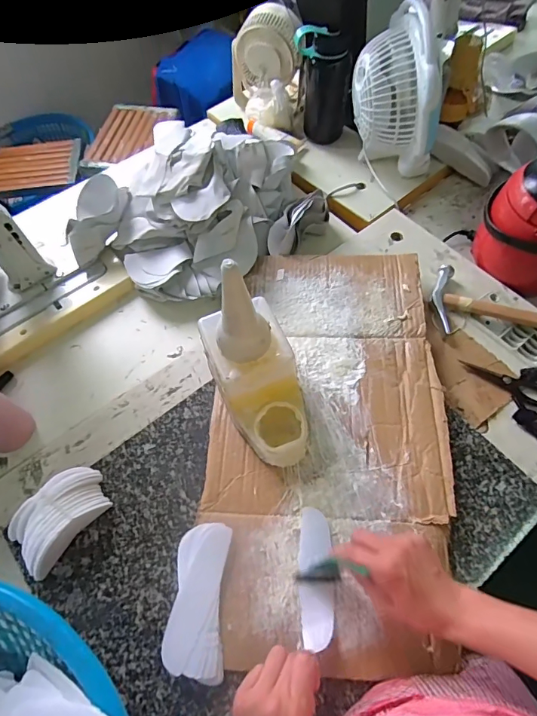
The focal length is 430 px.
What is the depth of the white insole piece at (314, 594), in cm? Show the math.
Edge pixels: (316, 508), (315, 653)
True size ≈ 17.9 cm
Size in the image = √((316 - 315)² + (653 - 508)²) = 145 px
Depth = focal length · true size / size in the image = 430 · 17.9 / 145 = 53.1 cm
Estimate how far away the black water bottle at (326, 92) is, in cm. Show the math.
Edge pixels: (321, 26), (330, 144)
True size ≈ 25.4 cm
Size in the image = √((330 - 321)² + (144 - 26)²) = 118 px
Depth = focal length · true size / size in the image = 430 · 25.4 / 118 = 92.6 cm
